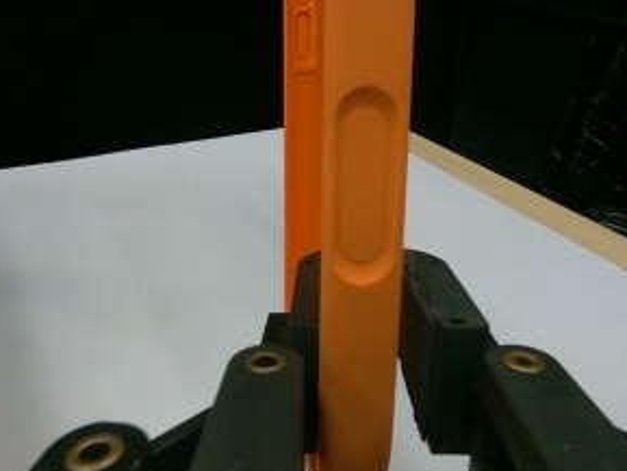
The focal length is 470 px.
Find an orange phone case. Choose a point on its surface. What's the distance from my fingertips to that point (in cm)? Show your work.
Where the fingertips would meet: pixel (366, 286), depth ~ 11.2 cm
Orange phone case: pixel (365, 27), depth ~ 6.2 cm
Ahead = object depth - fingertip depth = 6.2 - 11.2 = -5.0 cm
Right of the fingertips ~ -0.4 cm
Down from the fingertips ~ -3.7 cm
Distance = sqrt(ahead**2 + right**2 + down**2) = sqrt((-5.0)**2 + (-0.4)**2 + (-3.7)**2) = 6.2 cm
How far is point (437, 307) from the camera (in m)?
0.081
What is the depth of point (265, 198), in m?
0.445
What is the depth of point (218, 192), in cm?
44.8
